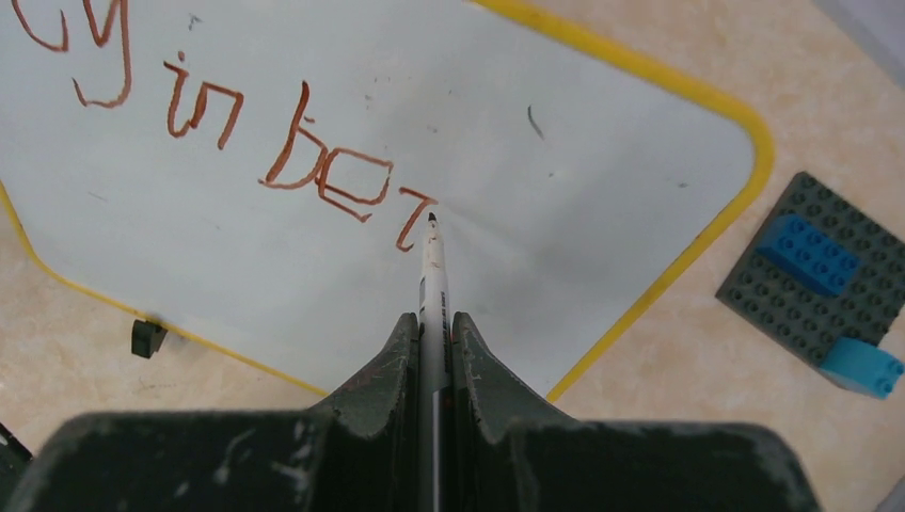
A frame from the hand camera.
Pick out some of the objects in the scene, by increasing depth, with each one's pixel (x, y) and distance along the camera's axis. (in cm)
- whiteboard with yellow border: [257, 181], 21.6 cm
- small black plastic block: [147, 337], 31.5 cm
- blue lego brick: [855, 365], 34.4 cm
- blue lego brick: [791, 243], 34.6 cm
- small black plastic block: [808, 324], 36.0 cm

